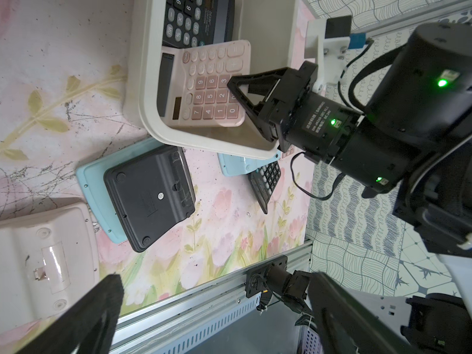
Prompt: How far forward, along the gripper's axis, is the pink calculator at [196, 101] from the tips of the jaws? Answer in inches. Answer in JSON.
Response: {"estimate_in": 9.5}

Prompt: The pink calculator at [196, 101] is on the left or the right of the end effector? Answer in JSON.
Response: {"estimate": "left"}

